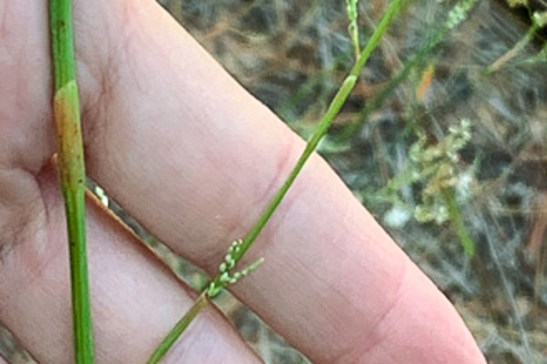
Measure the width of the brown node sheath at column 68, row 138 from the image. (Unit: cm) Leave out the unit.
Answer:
0.4
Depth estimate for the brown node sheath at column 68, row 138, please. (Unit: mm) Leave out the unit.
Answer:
269
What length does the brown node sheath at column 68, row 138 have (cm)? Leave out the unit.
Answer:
1.8
